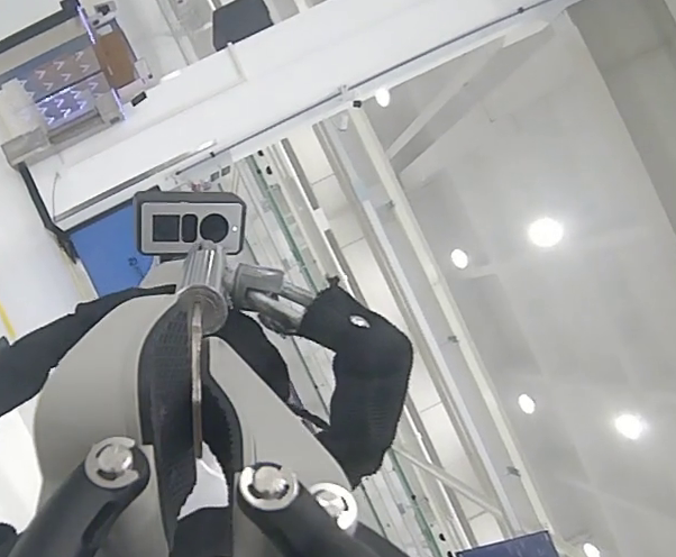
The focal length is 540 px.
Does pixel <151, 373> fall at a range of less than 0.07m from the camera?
No.
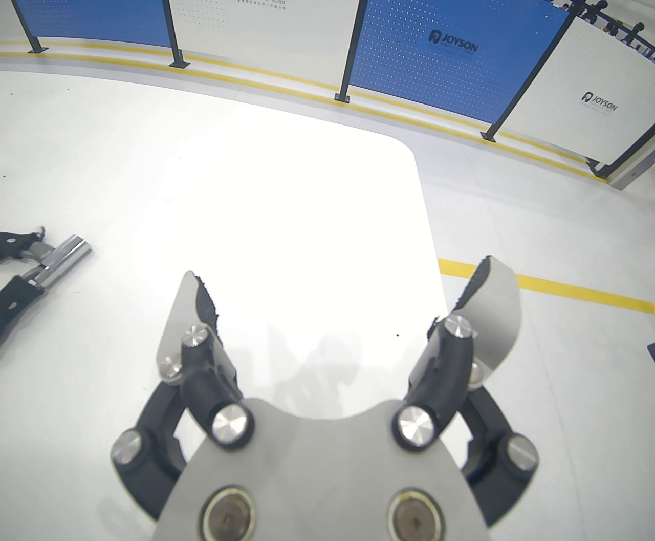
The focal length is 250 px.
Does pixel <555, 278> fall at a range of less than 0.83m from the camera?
No.
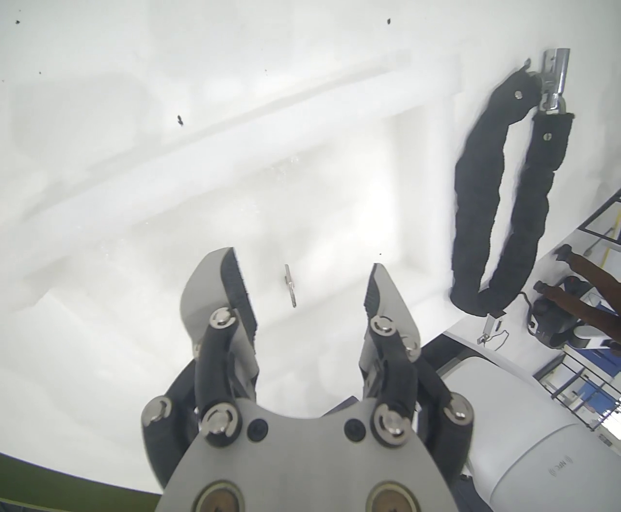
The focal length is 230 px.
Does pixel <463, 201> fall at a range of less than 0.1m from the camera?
No.
